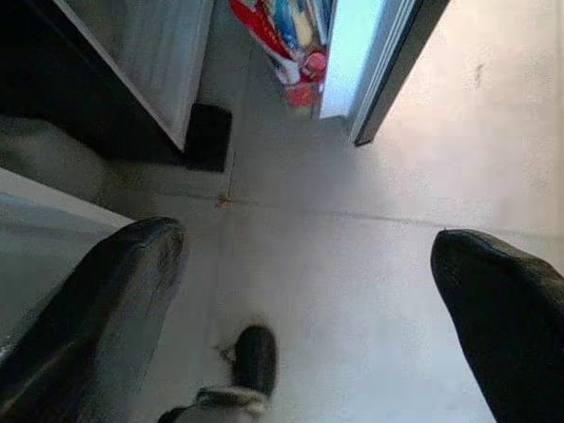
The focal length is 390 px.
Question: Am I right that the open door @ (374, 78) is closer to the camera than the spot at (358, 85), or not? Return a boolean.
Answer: true

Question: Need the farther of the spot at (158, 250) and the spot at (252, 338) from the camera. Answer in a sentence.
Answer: As for the spot at (158, 250) and the spot at (252, 338), the farther away is the spot at (252, 338).

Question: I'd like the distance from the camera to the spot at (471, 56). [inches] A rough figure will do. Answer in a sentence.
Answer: The spot at (471, 56) lies at roughly 28 inches from the camera.

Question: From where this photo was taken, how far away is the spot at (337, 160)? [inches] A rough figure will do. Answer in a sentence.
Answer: The camera is separated from the spot at (337, 160) by 27 inches.

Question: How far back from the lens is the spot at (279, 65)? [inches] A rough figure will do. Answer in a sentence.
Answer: The picture puts the spot at (279, 65) at a depth of 20 inches.

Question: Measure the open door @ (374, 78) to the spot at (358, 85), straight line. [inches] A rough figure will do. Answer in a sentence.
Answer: Measured in 3D, the distance from the open door @ (374, 78) to the spot at (358, 85) is 3 inches.

